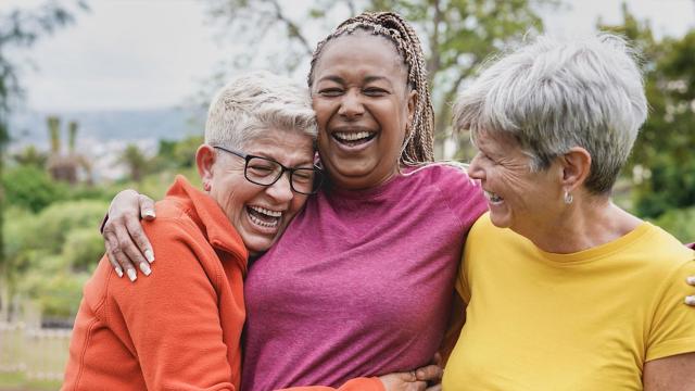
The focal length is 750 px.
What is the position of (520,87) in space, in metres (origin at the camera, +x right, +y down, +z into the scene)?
(0.45, -0.28, 1.95)

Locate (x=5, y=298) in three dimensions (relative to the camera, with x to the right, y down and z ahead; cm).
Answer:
(-720, 216, 1571)

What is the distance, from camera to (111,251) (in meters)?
2.15

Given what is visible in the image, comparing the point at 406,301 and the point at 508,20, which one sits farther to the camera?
the point at 508,20

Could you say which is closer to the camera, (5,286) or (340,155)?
(340,155)

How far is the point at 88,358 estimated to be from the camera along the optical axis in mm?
2174

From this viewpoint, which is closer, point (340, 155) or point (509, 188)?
point (509, 188)

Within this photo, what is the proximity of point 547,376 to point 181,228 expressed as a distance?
1.11 metres

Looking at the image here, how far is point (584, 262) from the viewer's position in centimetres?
206

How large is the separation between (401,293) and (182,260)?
2.19ft

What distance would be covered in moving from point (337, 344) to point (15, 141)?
55.2 feet

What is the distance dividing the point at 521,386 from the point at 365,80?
1.07m

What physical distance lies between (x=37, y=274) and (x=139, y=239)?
19.9 m

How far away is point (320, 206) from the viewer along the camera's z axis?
2549 millimetres

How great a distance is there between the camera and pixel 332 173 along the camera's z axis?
2.57m

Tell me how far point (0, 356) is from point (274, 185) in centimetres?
1175

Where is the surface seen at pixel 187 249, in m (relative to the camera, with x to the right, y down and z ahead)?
(-0.46, 0.15, 2.14)

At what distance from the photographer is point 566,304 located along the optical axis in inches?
81.7

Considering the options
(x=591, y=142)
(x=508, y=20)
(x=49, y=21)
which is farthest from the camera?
(x=49, y=21)

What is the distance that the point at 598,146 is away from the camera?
1929mm

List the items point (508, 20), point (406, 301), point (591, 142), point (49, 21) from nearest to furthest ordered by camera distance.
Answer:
point (591, 142)
point (406, 301)
point (508, 20)
point (49, 21)

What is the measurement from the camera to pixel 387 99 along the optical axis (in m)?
2.47

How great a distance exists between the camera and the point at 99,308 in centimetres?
214
